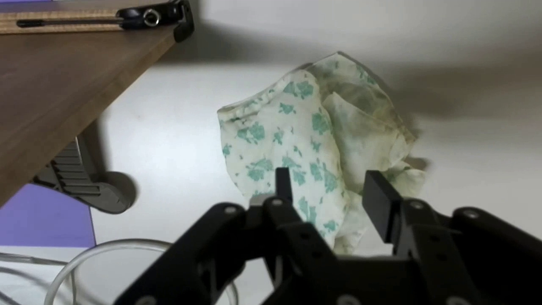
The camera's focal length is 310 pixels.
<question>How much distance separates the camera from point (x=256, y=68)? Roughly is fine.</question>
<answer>About 28 centimetres.</answer>
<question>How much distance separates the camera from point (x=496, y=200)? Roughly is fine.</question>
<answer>About 30 centimetres.</answer>
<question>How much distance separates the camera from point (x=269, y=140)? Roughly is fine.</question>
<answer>About 25 centimetres.</answer>
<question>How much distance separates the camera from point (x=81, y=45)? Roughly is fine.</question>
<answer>About 22 centimetres.</answer>
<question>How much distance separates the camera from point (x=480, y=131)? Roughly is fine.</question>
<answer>About 28 centimetres.</answer>
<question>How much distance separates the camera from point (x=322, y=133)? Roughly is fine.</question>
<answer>About 23 centimetres.</answer>
